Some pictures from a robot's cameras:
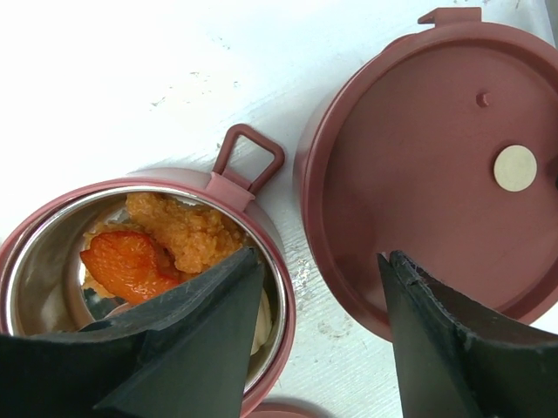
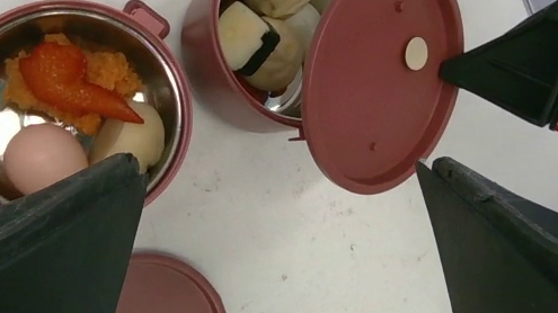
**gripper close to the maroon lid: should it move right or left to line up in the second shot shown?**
right

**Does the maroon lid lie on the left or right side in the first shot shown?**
right

